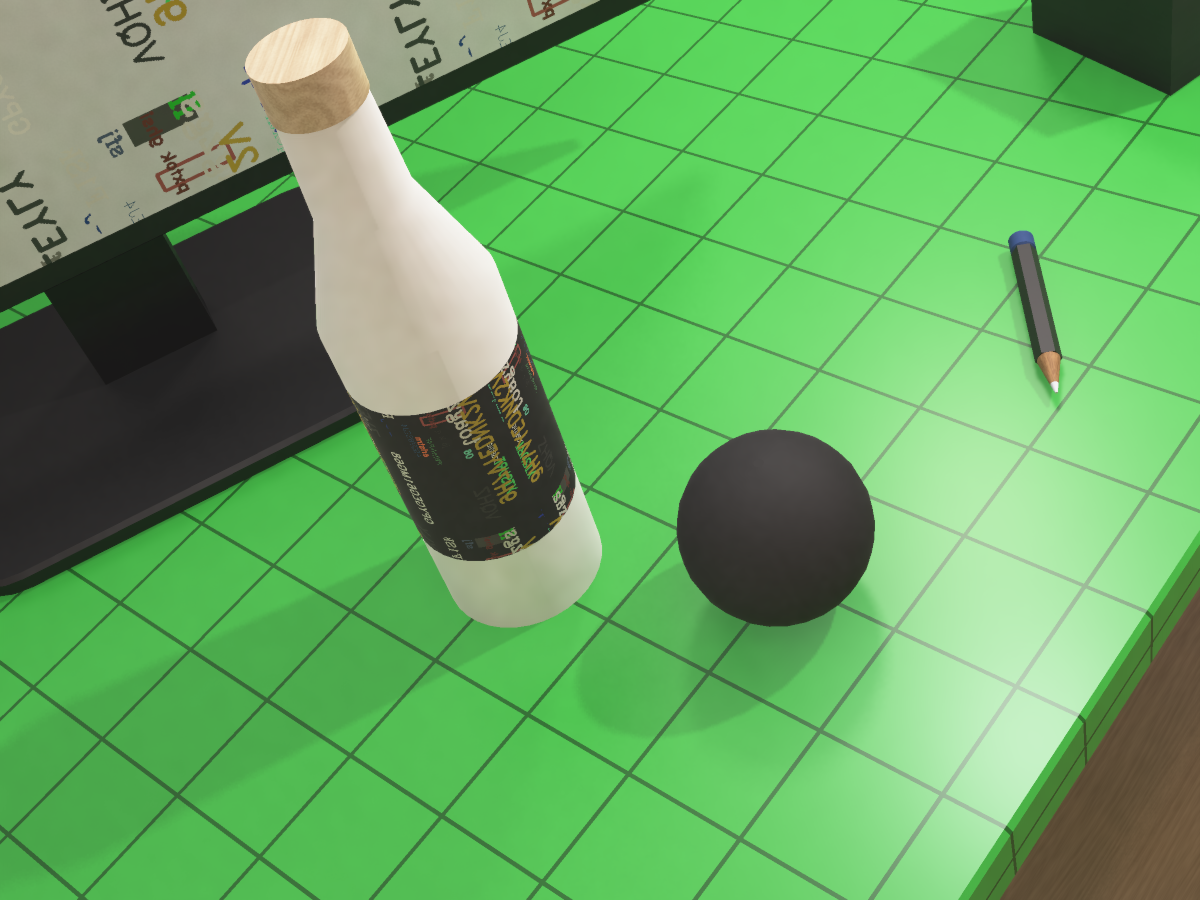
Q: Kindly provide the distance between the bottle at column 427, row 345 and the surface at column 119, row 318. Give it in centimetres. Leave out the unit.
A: 27.1
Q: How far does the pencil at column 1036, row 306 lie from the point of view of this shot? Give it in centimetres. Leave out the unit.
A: 61.8
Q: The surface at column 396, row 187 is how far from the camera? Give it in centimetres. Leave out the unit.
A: 46.7
